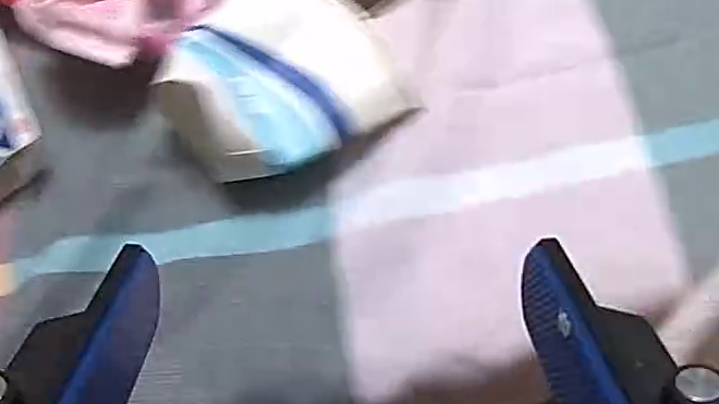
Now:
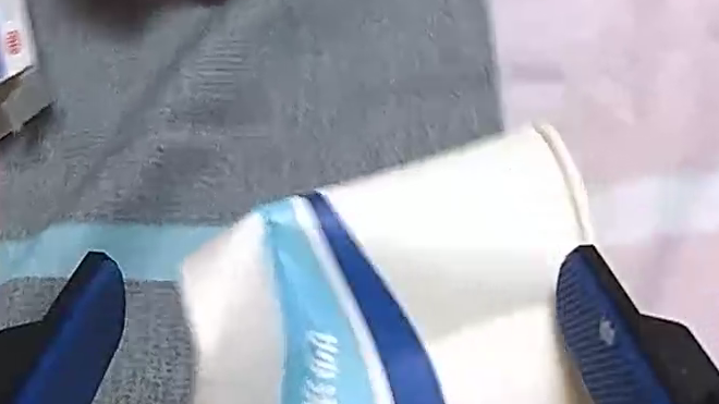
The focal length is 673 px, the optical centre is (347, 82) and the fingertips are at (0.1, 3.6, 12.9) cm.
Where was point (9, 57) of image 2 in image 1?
[20, 135]
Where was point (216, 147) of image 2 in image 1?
[159, 182]
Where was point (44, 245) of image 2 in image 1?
[49, 257]
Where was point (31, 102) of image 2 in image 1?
[35, 164]
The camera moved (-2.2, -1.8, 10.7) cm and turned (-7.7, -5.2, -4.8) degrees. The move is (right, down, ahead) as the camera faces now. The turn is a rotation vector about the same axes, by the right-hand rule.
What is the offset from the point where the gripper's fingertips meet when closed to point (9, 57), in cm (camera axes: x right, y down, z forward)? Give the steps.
In image 1: (20, 135)
Lens distortion: too large to triangulate
Estimated depth ≈ 17.9 cm
Right of the camera ≈ -9.9 cm
Down from the camera ≈ -0.7 cm
Offset = (right, down, depth) − fingertips = (-9.9, -0.7, 17.9) − (0.1, 3.6, 12.9) = (-10.0, -4.3, 5.0) cm
Would closing now pinch that exact spot? no
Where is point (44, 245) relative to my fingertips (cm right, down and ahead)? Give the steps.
In image 1: (49, 257)
Lens distortion: significant, but it mostly cancels in the depth
With the camera's turn undone = (49, 257) rotated by (7.7, 5.2, 4.8) degrees = (116, 137)
Parallax in y = 137 − 245 = -108 px
Pixels from centre = 137 − 82 = 55 px
Depth = (focal length × move down − pixels from centre × move ahead) / parallax = (673 × (-1.8) − 55 × 10.7) / (-108) = (-1211.4 − 588.5) / (-108) = -1799.9 / (-108) = 16.7 cm
Right of the camera ≈ -8.3 cm
Down from the camera ≈ 4.5 cm
Offset = (right, down, depth) − fingertips = (-8.3, 4.5, 16.7) − (0.1, 3.6, 12.9) = (-8.4, 0.9, 3.8) cm
Would closing now pinch that exact spot? no
